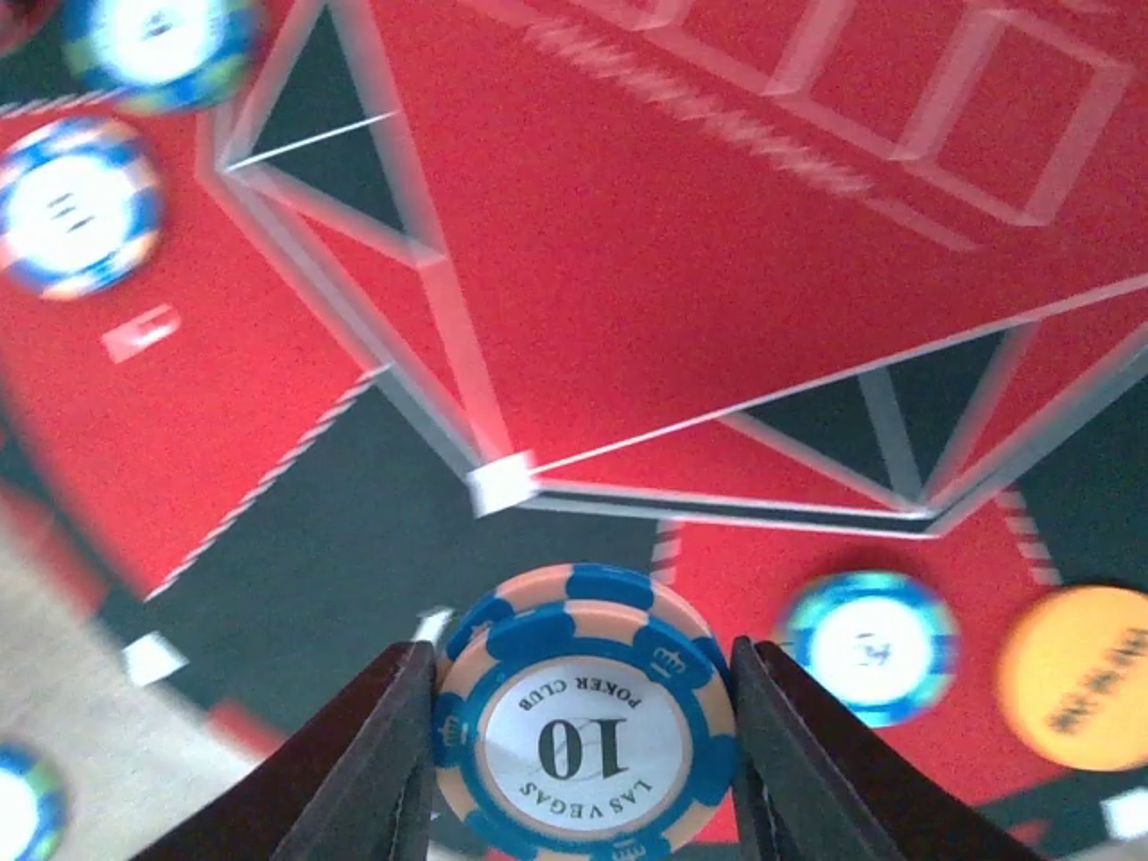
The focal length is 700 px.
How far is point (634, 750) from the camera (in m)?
0.090
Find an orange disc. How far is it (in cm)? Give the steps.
Pixel: (1073, 659)
Opposite edges: (1072, 589), (1072, 766)
Apparent size = 766 - 589 = 177 px
Real size ~ 4.8 cm
Distance = focal length * real size / apparent size = 700 * 4.8 / 177 = 19.0 cm
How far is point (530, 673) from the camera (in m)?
0.088
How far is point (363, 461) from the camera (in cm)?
18.7
